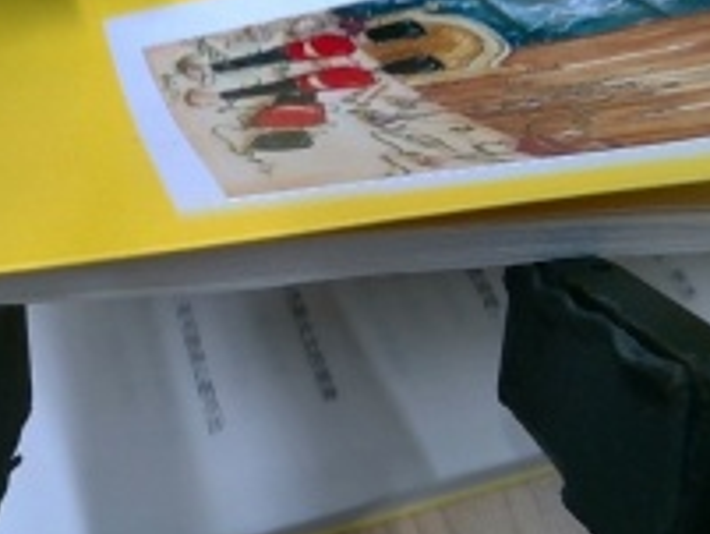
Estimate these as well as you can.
From the camera, how far is the spot at pixel (365, 26)? -> 15.2 centimeters
So how far away from us is the spot at pixel (658, 185) in this picture? -> 9.1 centimeters
How far back from the lens is the spot at pixel (598, 482)? -> 8.5 centimeters
Is the spot at pixel (234, 454) at a shallower depth than the spot at pixel (79, 26)? -> Yes
Camera distance of the spot at pixel (436, 298)? -> 15.3 centimeters
Work out how far the spot at pixel (598, 482) is from the spot at pixel (79, 26). -> 13.4 centimeters
How far away from the viewer does the spot at pixel (19, 40) sit? -> 15.3 centimeters
